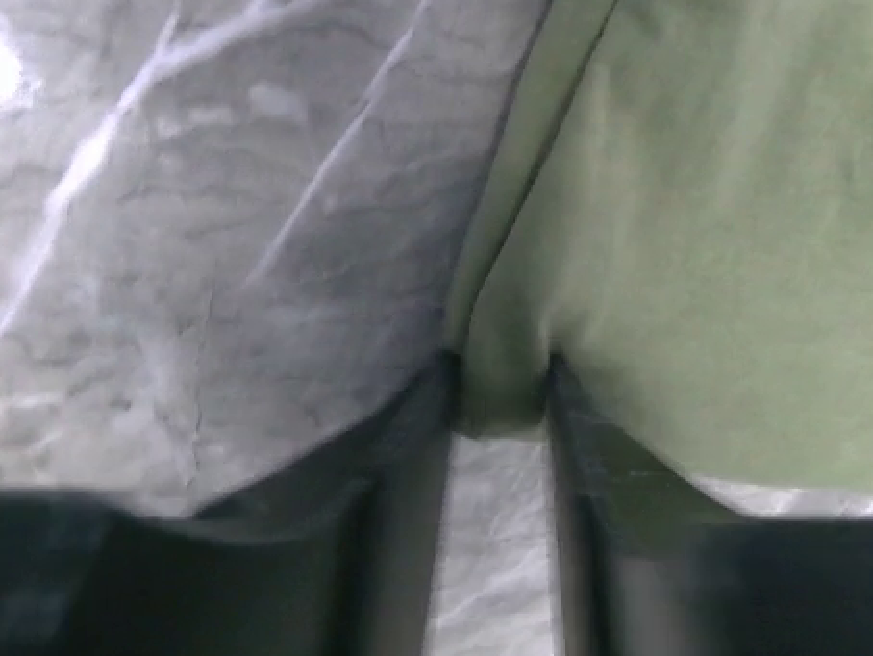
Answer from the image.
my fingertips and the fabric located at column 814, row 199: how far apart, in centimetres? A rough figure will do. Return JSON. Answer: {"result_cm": 7}
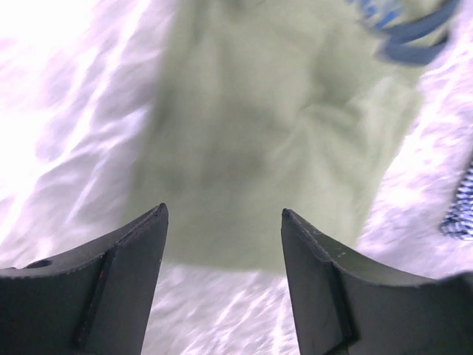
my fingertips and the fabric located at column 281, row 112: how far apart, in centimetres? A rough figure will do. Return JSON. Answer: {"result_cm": 12}
